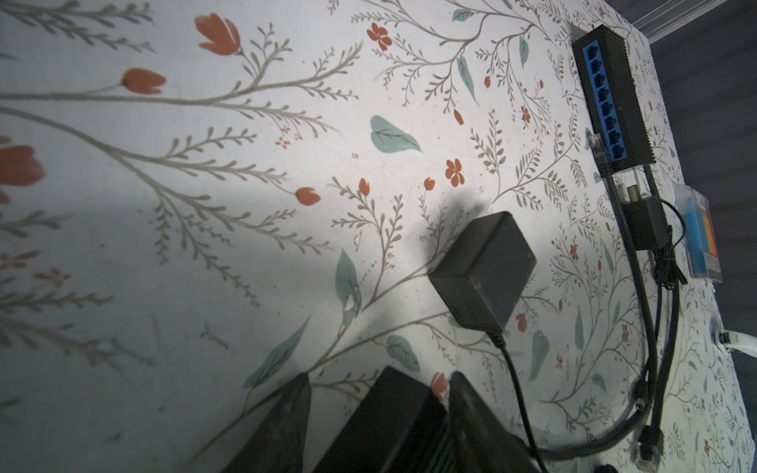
how far forward along the approach axis is the plug at 650,439 relative to the finger tips
Measure in inches. Answer in JSON. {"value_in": 2.6}
What would it take, sideways and vertically, for the arm to point at the plug at 650,439? Measure in inches. Answer in JSON. Use signs: + is right and up. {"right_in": 9.3, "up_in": -6.4}
